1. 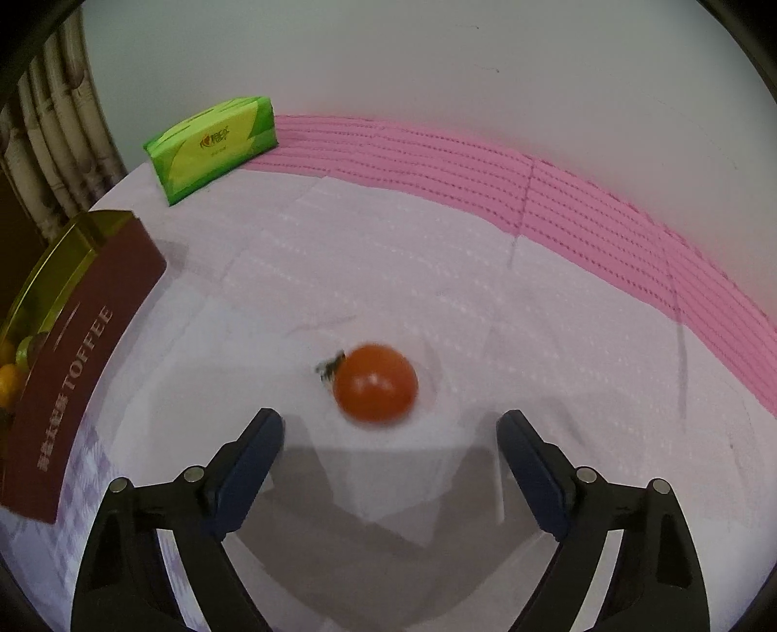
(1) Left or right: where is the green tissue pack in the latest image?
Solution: Left.
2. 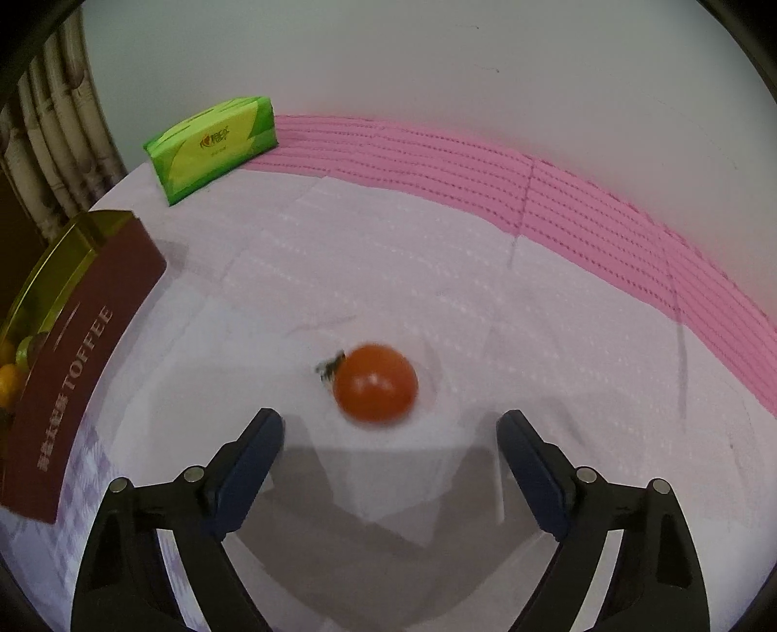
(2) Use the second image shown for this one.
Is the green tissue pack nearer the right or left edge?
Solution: Left.
